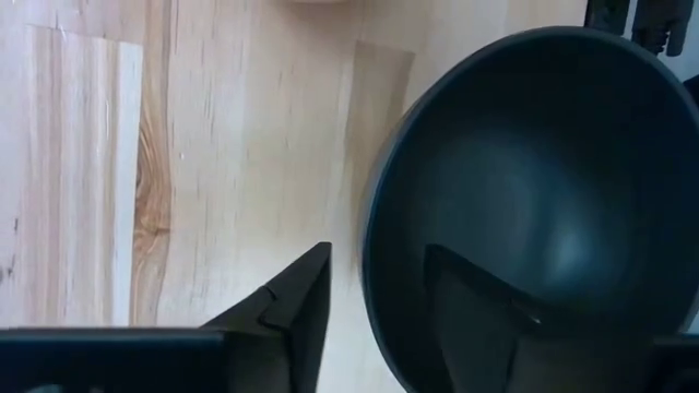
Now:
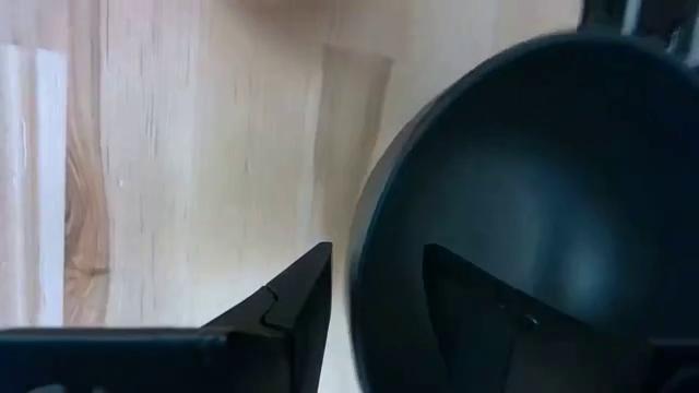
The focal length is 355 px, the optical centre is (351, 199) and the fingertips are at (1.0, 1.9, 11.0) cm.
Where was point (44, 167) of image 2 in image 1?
[121, 140]
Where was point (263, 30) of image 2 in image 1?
[305, 27]
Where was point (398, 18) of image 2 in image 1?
[419, 16]
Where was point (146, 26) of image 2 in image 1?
[208, 22]
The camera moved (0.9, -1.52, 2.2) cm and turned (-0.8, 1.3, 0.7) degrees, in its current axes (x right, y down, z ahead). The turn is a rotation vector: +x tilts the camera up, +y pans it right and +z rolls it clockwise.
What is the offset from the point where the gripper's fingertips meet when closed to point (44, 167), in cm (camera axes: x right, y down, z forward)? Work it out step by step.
Same point in image 1: (121, 140)
Lens distortion: small
Corrected for the turn = (121, 140) rotated by (0.8, -1.3, -0.7) degrees = (108, 137)
Disparity in x = 108 − 44 = 64 px
Pixels from centre = 108 − 351 = -243 px
Depth = (focal length × move right − pixels from centre × move ahead) / disparity = (355 × 0.9 − (-243) × 2.2) / 64 = (319.5 − (-534.6)) / 64 = 854.1 / 64 = 13.3 cm
Right of the camera ≈ -11.7 cm
Down from the camera ≈ -1.2 cm
Offset = (right, down, depth) − fingertips = (-11.7, -1.2, 13.3) − (1.0, 1.9, 11.0) = (-12.7, -3.1, 2.3) cm
Would closing now pinch that exact spot? no
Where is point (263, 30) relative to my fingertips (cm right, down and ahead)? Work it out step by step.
Same point in image 1: (305, 27)
Lens distortion: small
Corrected for the turn = (305, 27) rotated by (0.8, -1.3, -0.7) degrees = (294, 21)
Disparity in x = 294 − 263 = 31 px
Pixels from centre = 294 − 351 = -57 px
Depth = (focal length × move right − pixels from centre × move ahead) / disparity = (355 × 0.9 − (-57) × 2.2) / 31 = (319.5 − (-125.4)) / 31 = 444.9 / 31 = 14.4 cm
Right of the camera = (x − centre x) × depth / focal length = (263 − 351) × 14.4 / 355 = -3.6 cm
Down from the camera = (y − centre y) × depth / focal length = (30 − 199) × 14.4 / 355 = -6.9 cm
Offset = (right, down, depth) − fingertips = (-3.6, -6.9, 14.4) − (1.0, 1.9, 11.0) = (-4.6, -8.8, 3.4) cm
Would closing now pinch that exact spot? no
